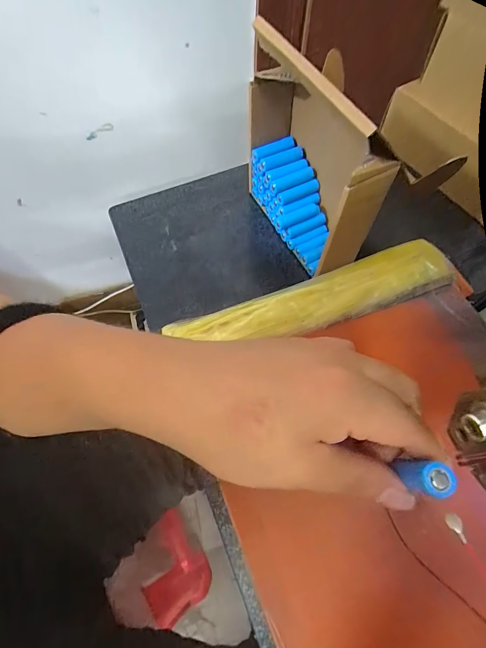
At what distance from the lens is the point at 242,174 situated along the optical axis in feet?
1.441

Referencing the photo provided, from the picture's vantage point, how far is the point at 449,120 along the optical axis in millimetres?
434

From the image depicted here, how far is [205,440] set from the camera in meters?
0.151

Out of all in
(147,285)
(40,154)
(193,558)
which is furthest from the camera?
(193,558)

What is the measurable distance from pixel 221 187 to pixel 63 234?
469 millimetres

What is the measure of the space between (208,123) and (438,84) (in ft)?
1.265

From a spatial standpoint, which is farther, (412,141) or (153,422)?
(412,141)

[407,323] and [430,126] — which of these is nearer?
[407,323]

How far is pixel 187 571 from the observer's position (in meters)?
0.715

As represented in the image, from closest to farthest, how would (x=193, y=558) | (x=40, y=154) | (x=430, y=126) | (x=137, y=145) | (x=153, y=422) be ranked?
(x=153, y=422)
(x=430, y=126)
(x=40, y=154)
(x=137, y=145)
(x=193, y=558)

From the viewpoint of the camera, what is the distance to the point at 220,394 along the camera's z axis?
0.142m

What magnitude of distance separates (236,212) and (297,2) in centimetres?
37.4

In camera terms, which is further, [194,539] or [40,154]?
[194,539]

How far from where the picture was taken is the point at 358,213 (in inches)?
11.44

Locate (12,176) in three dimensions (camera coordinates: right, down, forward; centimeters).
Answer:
(-40.9, -26.2, 57.9)

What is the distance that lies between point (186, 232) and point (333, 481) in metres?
0.336

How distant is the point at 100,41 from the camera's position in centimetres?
37.7

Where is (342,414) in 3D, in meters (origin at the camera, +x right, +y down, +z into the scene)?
(0.040, 0.036, 0.131)

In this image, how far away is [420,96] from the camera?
411 mm

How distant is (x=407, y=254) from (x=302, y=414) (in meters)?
0.169

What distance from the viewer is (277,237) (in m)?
0.402

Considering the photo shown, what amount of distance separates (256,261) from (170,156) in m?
0.427

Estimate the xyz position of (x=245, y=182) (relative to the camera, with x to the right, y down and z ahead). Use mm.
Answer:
(3, -187, 430)
